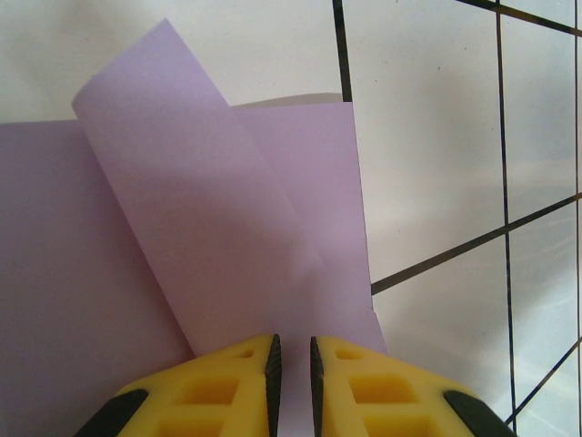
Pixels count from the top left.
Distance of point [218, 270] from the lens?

Looks like 8.3cm.

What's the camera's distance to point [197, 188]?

Close to 8.0cm.

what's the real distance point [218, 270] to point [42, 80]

Somewhere around 5.0cm.

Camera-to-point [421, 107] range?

Approximately 12.9cm.

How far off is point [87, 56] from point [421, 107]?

~10.6cm

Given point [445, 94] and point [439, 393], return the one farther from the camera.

It would be point [445, 94].

